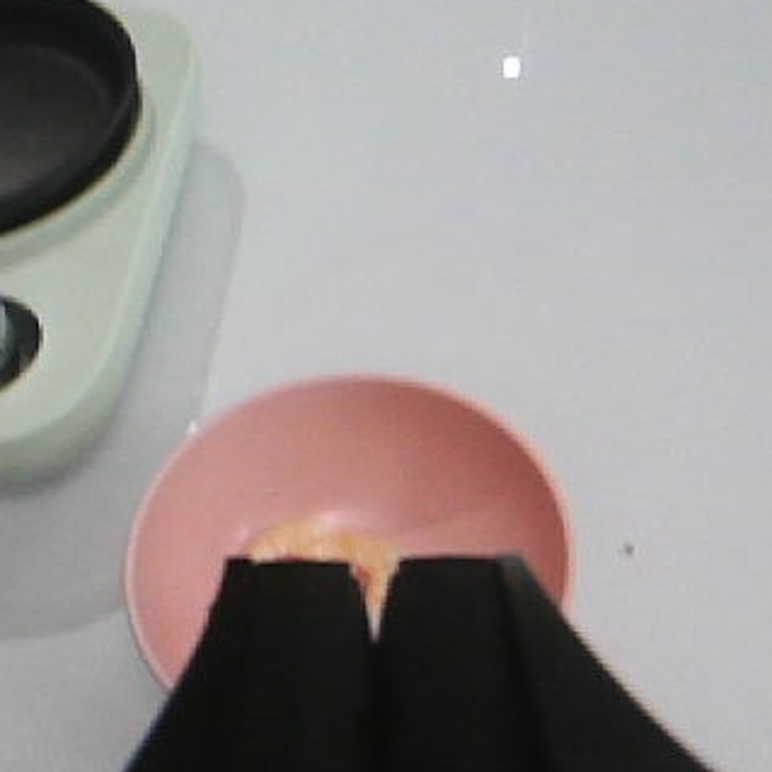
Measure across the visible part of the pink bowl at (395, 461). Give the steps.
Real size ≈ 13.1 cm
Opposite edges: (127, 556), (539, 468)
Size in the image = sqrt((539 - 127)^2 + (556 - 468)^2) = 421 px
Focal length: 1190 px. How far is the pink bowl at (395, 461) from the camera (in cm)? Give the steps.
Depth = focal length * real size / size in the image = 1190 * 13.1 / 421 = 37.0 cm
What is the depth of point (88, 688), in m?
0.396
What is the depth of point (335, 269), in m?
0.516
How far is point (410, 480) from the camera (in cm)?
41.0
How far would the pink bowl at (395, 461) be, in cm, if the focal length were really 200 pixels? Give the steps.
Depth = focal length * real size / size in the image = 200 * 13.1 / 421 = 6.2 cm
